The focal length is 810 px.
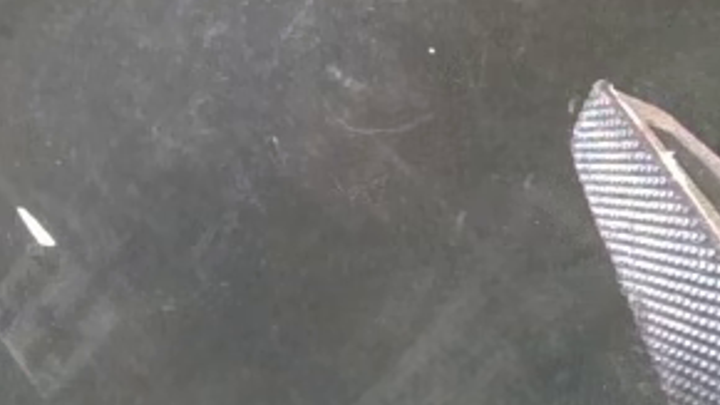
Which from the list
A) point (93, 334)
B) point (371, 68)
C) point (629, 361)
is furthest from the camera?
point (93, 334)

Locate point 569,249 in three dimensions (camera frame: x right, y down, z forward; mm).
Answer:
(62, 14, 259)

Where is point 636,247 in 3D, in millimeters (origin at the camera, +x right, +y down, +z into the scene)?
(36, 6, 117)

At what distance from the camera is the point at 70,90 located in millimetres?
305

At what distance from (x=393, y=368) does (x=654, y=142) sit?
6.75 inches

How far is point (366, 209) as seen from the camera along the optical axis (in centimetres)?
27.4

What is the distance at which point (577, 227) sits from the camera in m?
0.259

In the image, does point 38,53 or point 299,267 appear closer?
point 299,267

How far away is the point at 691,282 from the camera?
10.4cm

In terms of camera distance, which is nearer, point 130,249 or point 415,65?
point 415,65

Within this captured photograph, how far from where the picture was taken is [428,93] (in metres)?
0.271

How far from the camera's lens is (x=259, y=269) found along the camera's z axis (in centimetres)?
28.3

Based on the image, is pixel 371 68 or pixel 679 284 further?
pixel 371 68

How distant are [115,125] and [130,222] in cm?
3.8

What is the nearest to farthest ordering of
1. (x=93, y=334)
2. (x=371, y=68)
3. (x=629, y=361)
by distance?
(x=629, y=361) < (x=371, y=68) < (x=93, y=334)

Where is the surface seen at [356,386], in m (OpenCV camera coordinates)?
(-0.002, 0.060, 0.273)

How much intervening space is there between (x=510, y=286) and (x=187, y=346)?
0.113 metres

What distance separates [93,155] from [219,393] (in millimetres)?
102

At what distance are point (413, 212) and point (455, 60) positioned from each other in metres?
0.051

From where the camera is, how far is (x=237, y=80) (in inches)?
11.32

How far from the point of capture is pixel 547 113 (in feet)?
0.860

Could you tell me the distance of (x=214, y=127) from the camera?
28.9 cm

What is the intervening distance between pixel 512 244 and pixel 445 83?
0.056 metres
